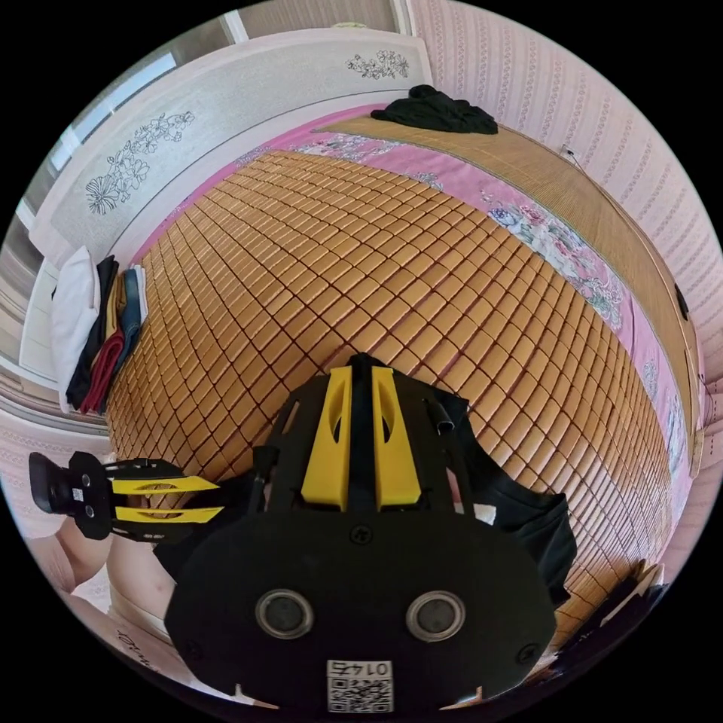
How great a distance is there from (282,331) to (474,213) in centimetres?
33.8

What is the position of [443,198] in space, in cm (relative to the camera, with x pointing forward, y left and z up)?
(26.5, -13.4, 28.1)

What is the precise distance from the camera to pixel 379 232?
0.252m

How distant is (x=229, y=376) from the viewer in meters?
0.222

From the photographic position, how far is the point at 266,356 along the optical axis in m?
0.222

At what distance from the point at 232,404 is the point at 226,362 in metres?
0.053

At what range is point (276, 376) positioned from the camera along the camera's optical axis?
0.214 meters

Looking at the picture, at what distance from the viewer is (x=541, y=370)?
0.616 feet

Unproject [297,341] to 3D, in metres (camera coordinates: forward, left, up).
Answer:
(0.221, 0.069, 0.030)

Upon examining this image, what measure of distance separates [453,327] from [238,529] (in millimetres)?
230

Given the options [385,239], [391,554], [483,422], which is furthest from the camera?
[385,239]

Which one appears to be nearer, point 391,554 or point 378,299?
point 391,554

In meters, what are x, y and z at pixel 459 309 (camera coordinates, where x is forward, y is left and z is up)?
(0.214, -0.107, 0.067)

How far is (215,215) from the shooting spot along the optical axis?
1.081ft

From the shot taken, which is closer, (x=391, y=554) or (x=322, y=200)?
(x=391, y=554)

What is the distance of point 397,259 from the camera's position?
23.7 cm

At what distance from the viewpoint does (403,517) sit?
1.87 inches

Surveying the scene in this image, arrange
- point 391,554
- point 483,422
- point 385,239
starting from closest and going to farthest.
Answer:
point 391,554
point 483,422
point 385,239

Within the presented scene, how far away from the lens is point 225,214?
1.053 ft

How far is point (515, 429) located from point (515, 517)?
9.5 centimetres

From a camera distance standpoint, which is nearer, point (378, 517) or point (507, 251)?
point (378, 517)

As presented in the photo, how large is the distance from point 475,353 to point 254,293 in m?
0.276

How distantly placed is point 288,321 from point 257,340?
0.141ft
